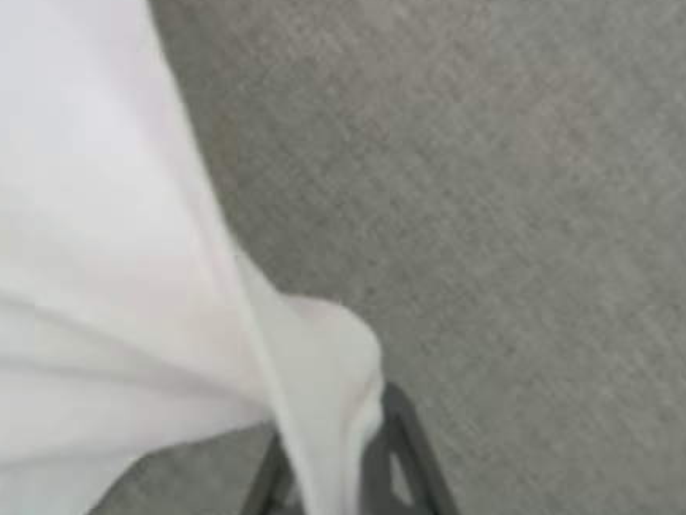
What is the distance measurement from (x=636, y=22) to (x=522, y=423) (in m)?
0.083

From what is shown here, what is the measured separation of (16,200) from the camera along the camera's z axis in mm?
132

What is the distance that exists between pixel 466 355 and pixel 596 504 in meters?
0.042

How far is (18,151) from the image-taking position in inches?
5.25

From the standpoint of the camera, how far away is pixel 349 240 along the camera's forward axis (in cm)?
14.6

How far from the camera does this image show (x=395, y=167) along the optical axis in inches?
5.84

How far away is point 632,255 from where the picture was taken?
15.7 cm

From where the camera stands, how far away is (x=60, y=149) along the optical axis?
133 mm

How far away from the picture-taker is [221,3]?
0.475ft

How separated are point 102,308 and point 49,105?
1.39 inches

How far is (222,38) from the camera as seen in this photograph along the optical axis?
14.4 centimetres

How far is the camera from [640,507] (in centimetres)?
15.4

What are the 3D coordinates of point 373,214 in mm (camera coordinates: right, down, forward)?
(6, -8, 147)

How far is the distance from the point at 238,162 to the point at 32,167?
0.035 meters

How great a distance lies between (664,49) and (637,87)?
1.0cm

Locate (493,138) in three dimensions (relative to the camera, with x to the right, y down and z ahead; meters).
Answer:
(0.029, -0.022, 0.152)

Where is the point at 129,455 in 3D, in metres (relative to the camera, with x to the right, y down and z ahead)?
(-0.039, 0.036, 0.136)

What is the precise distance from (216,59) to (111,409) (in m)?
0.065
